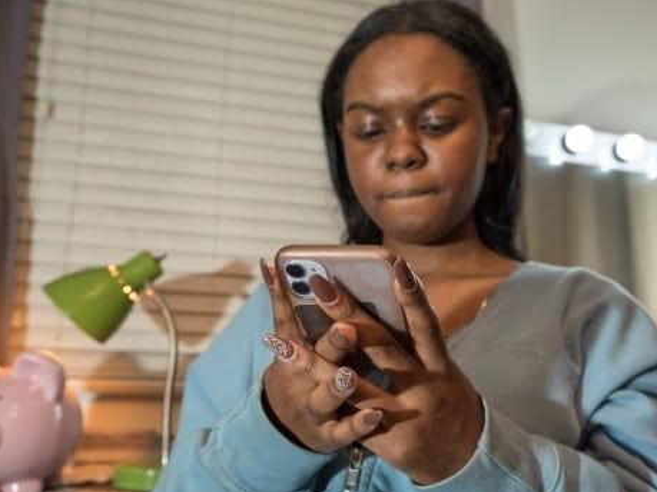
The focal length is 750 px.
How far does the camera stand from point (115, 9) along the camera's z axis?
1435mm

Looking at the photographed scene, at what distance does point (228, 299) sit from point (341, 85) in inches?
29.2

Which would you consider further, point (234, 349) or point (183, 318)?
point (183, 318)

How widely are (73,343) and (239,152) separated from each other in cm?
47

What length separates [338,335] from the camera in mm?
421

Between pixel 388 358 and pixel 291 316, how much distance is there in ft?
0.23

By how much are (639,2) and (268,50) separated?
3.13ft

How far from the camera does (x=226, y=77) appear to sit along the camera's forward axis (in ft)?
4.88

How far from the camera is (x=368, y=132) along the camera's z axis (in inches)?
25.7

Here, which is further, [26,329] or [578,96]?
[578,96]

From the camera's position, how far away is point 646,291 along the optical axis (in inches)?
65.0

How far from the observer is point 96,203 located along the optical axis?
1.37m

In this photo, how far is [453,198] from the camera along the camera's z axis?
64cm

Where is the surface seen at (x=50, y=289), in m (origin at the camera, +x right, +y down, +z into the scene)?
(-0.41, 0.07, 1.14)

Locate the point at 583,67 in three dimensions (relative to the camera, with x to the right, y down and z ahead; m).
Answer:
(0.59, -0.42, 1.72)

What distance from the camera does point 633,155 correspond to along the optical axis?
1.68 m

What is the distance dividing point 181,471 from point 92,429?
79cm

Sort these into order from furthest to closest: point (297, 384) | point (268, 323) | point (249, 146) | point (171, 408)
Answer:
point (249, 146) > point (171, 408) > point (268, 323) > point (297, 384)

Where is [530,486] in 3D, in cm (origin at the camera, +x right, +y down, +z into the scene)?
(12, 15, 45)

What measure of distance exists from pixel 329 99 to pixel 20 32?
0.72m

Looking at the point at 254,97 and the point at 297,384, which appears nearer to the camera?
the point at 297,384

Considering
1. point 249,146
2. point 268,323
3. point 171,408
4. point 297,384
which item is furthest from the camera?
point 249,146

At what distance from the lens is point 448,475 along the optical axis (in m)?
0.44
